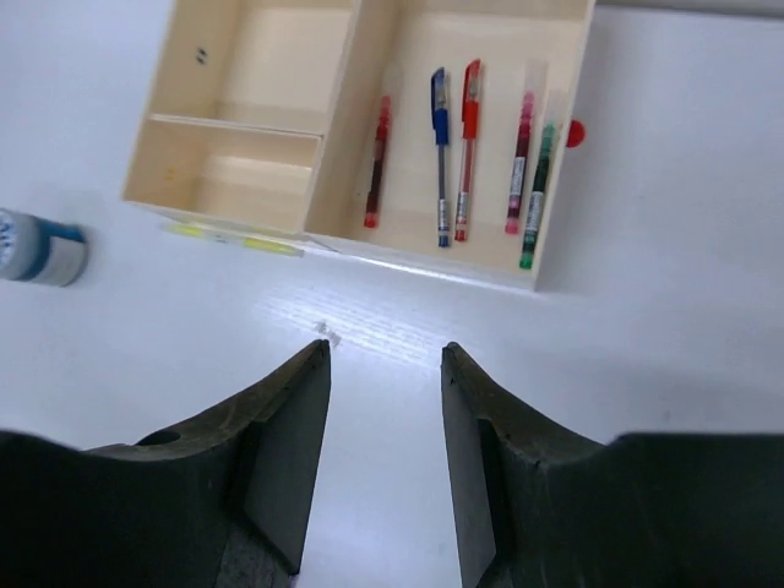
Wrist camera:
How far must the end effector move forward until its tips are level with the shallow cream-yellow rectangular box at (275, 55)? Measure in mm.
374 millimeters
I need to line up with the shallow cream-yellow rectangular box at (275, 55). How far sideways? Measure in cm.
11.6 centimeters left
